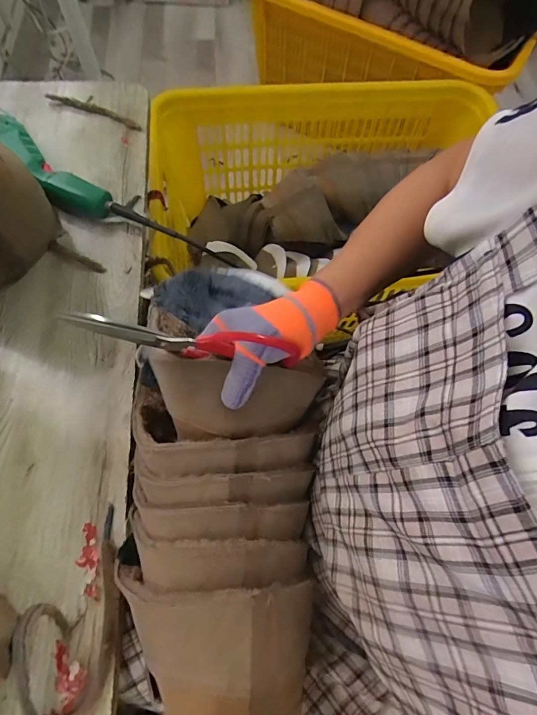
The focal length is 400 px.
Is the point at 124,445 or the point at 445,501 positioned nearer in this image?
the point at 445,501

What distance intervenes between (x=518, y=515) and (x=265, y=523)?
0.662 feet

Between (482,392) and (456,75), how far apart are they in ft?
3.214

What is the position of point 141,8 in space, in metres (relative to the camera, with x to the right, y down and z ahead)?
(-0.559, -1.539, 1.756)

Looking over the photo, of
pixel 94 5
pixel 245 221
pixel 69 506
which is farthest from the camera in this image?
pixel 94 5

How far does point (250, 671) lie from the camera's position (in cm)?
27.7

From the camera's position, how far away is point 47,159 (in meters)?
0.590

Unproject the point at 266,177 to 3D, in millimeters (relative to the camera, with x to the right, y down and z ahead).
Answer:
(-5, -478, 1057)

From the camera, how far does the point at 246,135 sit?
940 millimetres

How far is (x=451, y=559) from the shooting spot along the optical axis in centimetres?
19.8

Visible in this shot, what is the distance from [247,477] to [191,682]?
142mm

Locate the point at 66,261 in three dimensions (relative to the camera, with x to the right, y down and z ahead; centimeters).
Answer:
(-25.6, -12.2, 50.7)

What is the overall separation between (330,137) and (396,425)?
96.7 cm

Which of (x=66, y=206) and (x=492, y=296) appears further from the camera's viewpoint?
(x=66, y=206)

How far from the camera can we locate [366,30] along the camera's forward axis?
36.68 inches

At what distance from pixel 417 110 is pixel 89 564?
1058 mm

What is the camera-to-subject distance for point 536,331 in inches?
7.79

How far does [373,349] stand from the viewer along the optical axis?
275 millimetres

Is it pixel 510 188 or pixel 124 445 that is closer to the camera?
pixel 510 188

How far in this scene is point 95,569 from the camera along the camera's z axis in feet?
1.235

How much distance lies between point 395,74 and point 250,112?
46.2cm

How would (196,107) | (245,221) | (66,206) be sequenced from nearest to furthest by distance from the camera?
1. (66,206)
2. (196,107)
3. (245,221)

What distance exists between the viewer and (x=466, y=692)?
199 millimetres
